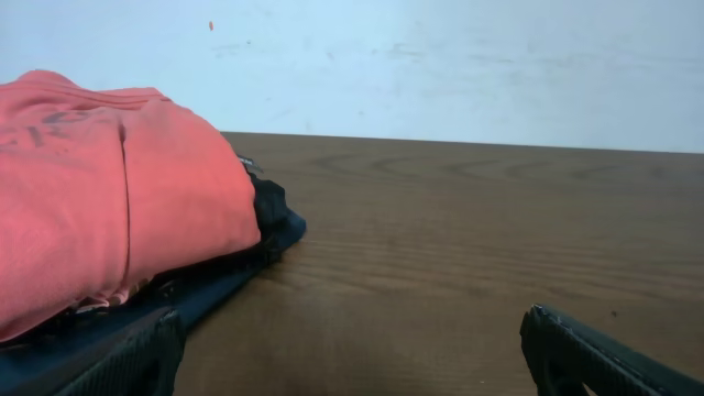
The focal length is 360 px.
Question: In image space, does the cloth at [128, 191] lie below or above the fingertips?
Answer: Above

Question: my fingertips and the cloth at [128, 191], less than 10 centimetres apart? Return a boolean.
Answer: False

